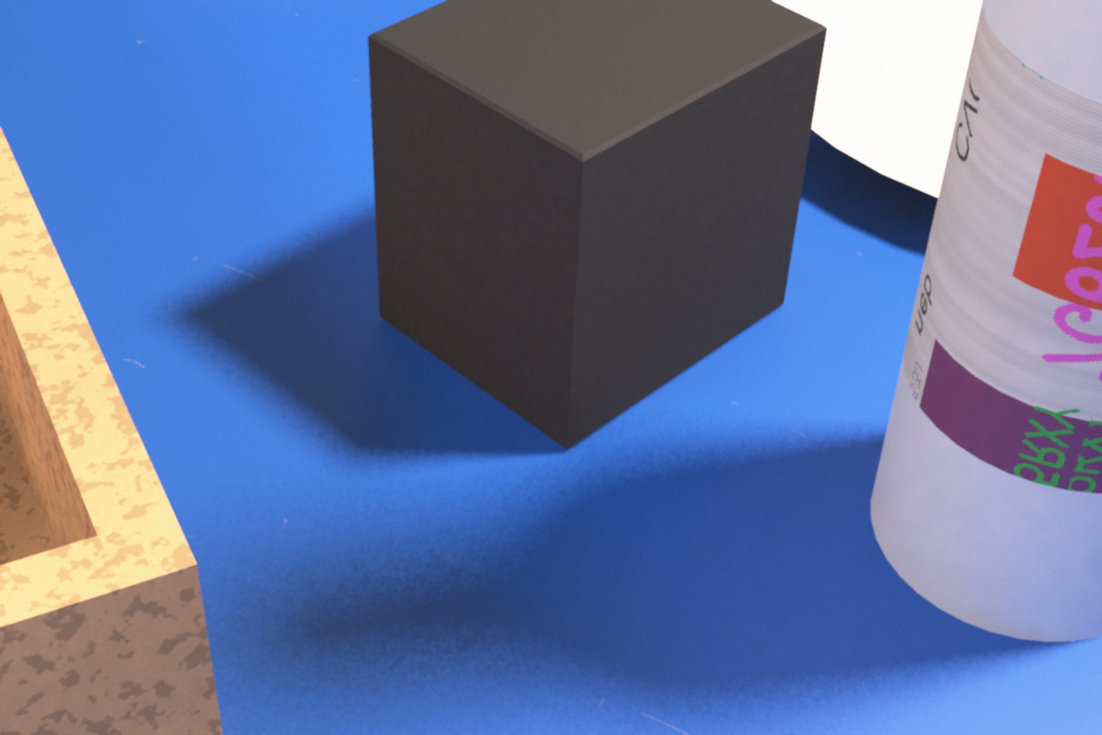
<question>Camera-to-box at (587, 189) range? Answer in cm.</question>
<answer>31.4</answer>
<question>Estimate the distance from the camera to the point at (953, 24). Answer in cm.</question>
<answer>49.1</answer>
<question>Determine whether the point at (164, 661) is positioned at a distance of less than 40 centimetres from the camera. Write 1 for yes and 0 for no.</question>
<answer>1</answer>
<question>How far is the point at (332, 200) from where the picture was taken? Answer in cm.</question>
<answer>42.2</answer>
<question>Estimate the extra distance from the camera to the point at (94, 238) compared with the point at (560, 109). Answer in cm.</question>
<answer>8.7</answer>
